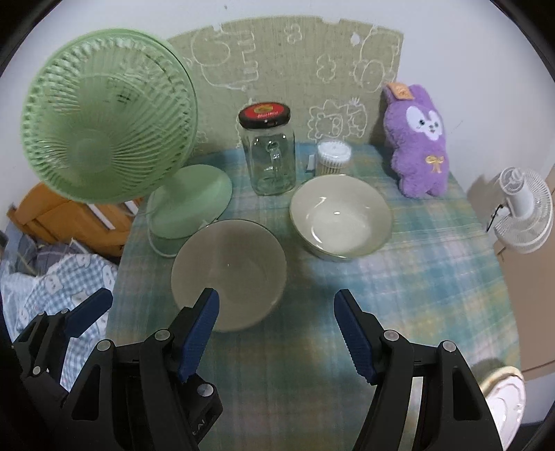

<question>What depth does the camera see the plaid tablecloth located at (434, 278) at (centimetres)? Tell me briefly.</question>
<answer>Estimated at 24.8 centimetres.</answer>
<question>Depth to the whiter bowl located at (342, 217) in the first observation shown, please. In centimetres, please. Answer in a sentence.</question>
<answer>Its depth is about 28.3 centimetres.</answer>
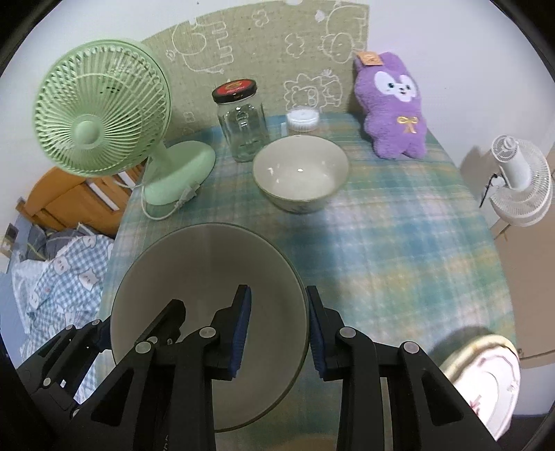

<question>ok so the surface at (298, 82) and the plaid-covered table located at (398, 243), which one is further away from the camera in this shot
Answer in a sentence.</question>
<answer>The surface at (298, 82) is the more distant one.</answer>
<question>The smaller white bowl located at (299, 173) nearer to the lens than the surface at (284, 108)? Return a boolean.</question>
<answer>True</answer>
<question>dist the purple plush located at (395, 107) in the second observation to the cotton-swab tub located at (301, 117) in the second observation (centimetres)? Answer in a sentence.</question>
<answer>My estimate is 16.8 centimetres.</answer>
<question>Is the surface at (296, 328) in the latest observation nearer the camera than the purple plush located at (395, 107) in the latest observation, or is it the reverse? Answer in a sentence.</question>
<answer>The nearer one is the surface at (296, 328) in the latest observation.</answer>
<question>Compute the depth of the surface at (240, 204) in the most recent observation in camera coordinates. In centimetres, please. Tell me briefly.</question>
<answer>Around 32.6 centimetres.</answer>
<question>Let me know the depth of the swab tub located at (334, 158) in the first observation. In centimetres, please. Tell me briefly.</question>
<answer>About 29.5 centimetres from the camera.</answer>
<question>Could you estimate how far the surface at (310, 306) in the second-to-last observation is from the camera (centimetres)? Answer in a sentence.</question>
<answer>It's 25.0 centimetres away.</answer>
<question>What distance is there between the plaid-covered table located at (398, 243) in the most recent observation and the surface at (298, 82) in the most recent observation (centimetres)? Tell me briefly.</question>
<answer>Just about 35.7 centimetres.</answer>
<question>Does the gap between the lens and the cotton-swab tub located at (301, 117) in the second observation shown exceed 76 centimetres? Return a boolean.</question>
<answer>False</answer>
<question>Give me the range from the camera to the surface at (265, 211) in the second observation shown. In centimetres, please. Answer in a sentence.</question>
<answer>It's roughly 31.4 centimetres from the lens.</answer>
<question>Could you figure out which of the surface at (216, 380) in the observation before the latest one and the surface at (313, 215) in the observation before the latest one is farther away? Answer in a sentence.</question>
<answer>The surface at (313, 215) in the observation before the latest one, it's more distant.</answer>
